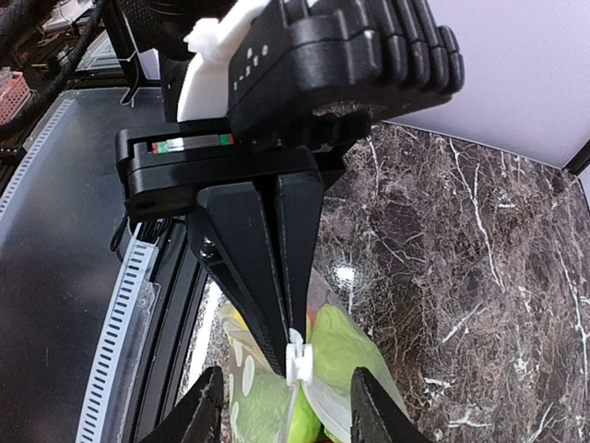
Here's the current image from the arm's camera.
**i need the depth for point <494, 423>
(A) 2.9 centimeters
(B) 13.8 centimeters
(C) 6.3 centimeters
(D) 29.8 centimeters**
D

**So how far away from us is point <95, 72> in this picture?
(A) 42.3 centimeters
(B) 62.9 centimeters**
B

**For this image, determine the depth of point <147, 425>.
(A) 30.8 centimeters
(B) 16.4 centimeters**
A

